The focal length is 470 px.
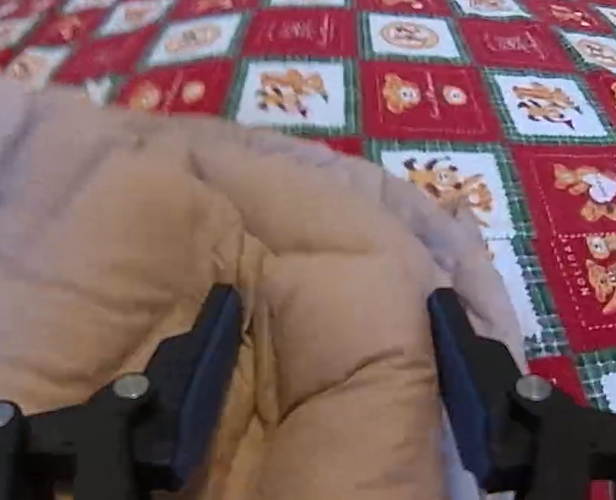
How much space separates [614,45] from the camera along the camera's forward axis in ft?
1.202

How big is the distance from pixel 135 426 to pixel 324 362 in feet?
0.120

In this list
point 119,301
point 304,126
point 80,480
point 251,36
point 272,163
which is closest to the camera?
point 80,480

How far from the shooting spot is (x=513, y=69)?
34.0 centimetres

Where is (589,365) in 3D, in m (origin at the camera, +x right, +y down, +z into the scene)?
(0.128, 0.058, 0.185)

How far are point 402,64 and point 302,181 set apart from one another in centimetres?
27.4

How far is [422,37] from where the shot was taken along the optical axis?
37.1 centimetres

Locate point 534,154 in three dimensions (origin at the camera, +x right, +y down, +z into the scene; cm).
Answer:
(14.8, -5.9, 27.8)

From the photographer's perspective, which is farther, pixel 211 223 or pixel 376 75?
pixel 376 75

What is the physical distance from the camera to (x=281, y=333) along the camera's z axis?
0.303 feet

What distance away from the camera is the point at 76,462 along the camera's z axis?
2.28 inches

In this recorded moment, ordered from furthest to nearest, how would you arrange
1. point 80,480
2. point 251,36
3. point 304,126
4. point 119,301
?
point 251,36 > point 304,126 > point 119,301 > point 80,480

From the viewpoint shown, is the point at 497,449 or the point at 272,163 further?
the point at 272,163

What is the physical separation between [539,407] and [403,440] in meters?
0.024

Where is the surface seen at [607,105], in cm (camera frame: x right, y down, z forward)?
(23.8, -10.6, 30.4)

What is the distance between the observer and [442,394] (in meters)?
0.088

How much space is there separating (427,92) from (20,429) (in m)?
0.326

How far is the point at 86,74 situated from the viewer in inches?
14.74

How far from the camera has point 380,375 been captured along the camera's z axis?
8.5 cm

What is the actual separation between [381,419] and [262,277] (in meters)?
0.038

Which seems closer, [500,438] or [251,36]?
[500,438]

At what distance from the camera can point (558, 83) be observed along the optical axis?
1.069ft
